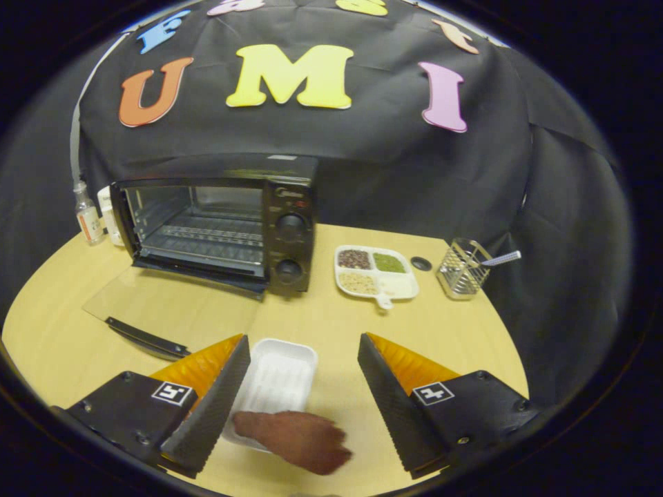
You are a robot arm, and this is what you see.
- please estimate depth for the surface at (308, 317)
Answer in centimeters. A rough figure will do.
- It's roughly 32 cm from the lens.
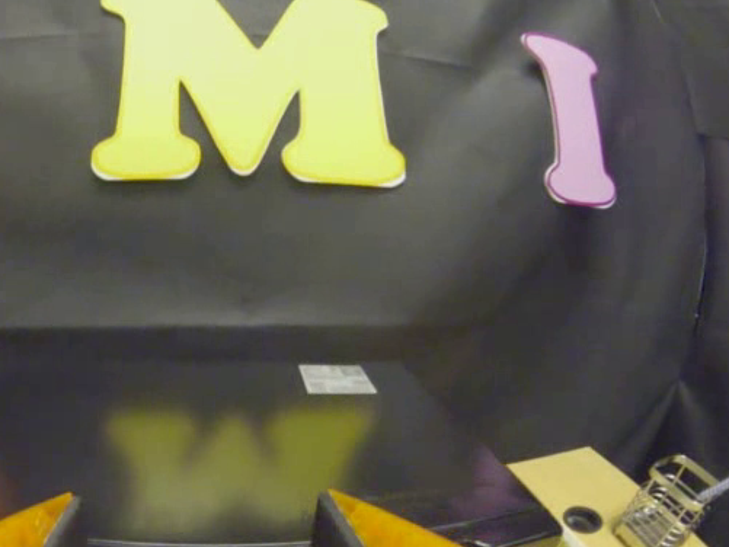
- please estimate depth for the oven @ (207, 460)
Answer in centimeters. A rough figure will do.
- It's roughly 20 cm from the lens.
